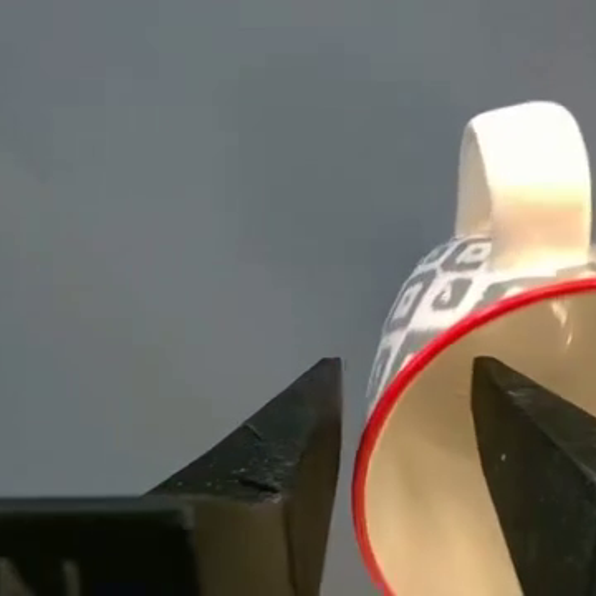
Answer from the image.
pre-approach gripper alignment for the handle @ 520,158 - 19 mm to the right / 44 mm up
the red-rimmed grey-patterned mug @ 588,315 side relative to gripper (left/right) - Right
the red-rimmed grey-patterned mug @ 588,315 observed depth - 131 mm
